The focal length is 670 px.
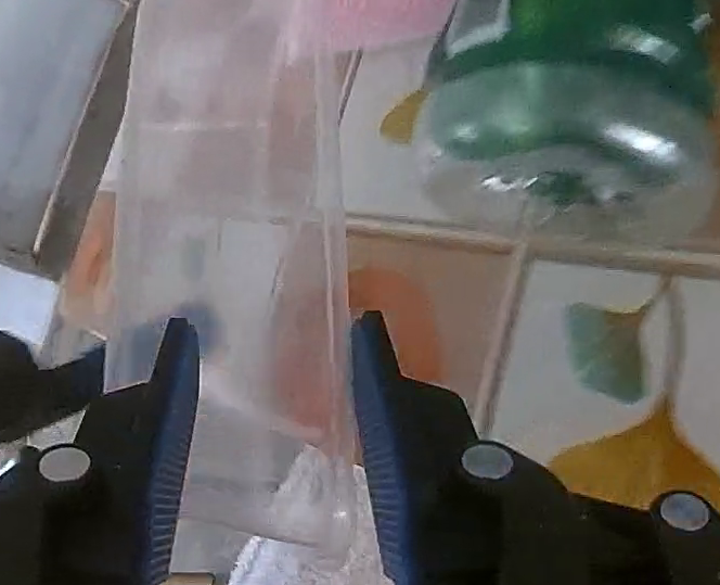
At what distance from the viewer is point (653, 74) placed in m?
0.109

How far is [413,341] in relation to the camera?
206 mm

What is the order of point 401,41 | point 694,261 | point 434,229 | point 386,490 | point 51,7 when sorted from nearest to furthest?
point 386,490 < point 694,261 < point 434,229 < point 401,41 < point 51,7

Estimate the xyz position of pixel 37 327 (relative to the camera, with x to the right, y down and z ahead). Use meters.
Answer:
(-0.810, 0.110, 1.562)

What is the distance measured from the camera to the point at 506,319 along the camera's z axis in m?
0.185

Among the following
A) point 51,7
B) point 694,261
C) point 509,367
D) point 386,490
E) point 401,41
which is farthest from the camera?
point 51,7

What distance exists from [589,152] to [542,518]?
6.7cm

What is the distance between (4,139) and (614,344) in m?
1.756

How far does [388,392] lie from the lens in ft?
0.335

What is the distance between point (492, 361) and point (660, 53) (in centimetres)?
9.9

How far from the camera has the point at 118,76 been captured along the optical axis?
1.622 meters

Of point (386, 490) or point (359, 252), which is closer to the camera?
point (386, 490)

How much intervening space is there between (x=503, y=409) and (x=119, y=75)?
168.8cm

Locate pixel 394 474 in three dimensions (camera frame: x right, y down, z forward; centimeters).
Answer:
(0.5, 2.5, 8.8)

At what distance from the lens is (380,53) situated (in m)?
0.248

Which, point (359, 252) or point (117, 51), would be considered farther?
point (117, 51)

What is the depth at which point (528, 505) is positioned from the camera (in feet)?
0.256

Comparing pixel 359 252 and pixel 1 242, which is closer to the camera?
pixel 359 252

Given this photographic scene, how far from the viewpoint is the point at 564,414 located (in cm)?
16.8

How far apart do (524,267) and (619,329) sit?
0.115 feet

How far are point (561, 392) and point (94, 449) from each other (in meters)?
0.121

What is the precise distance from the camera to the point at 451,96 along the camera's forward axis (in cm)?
12.9

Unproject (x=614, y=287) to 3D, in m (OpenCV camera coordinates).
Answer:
(0.066, 0.000, 0.165)
